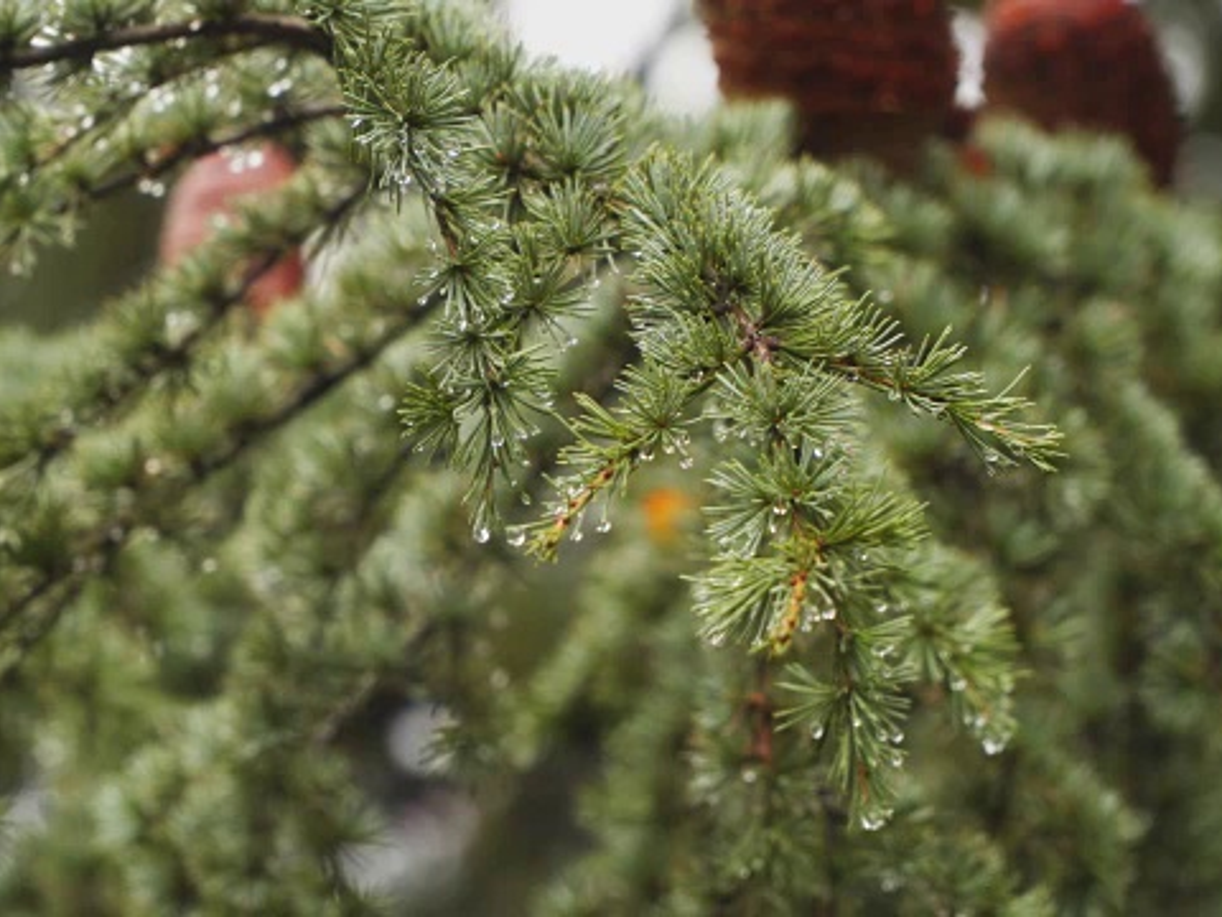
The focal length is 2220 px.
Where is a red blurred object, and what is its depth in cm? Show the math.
Pixel: (220, 197)
Edges: (202, 159), (273, 304)
Apparent span = sqrt((273 - 202)**2 + (304 - 159)**2) = 161 px
True span ~ 6.5 cm
Distance from the camera = focal length * true span / apparent span = 2220 * 6.5 / 161 = 89.6 cm
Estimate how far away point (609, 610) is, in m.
0.846
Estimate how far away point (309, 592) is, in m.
0.729
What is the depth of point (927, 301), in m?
0.666
